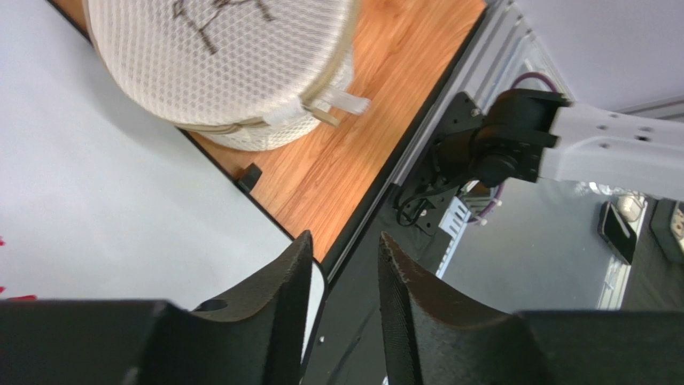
(1) How far into the scene is the laundry bag located at (225, 64), counting from the camera? Roughly is fine.
Solution: 23 cm
(2) how far is the laundry bag located at (225, 64) off the gripper centerline, left or right? Roughly is fine.
Solution: Left by 8 cm
